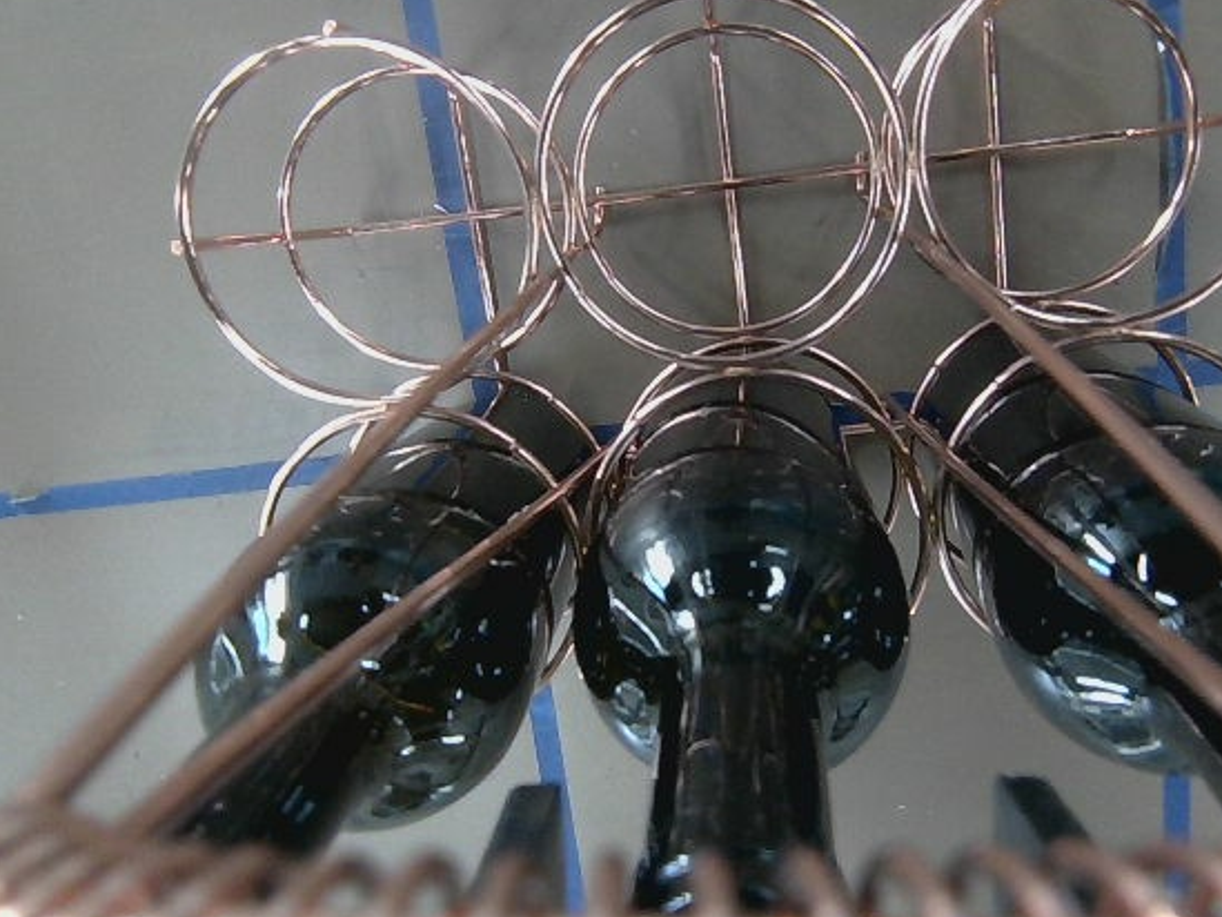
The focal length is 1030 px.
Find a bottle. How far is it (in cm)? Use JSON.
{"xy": [731, 653], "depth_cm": 17.3}
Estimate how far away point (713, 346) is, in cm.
35.0
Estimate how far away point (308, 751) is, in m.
0.168
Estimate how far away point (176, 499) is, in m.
0.387
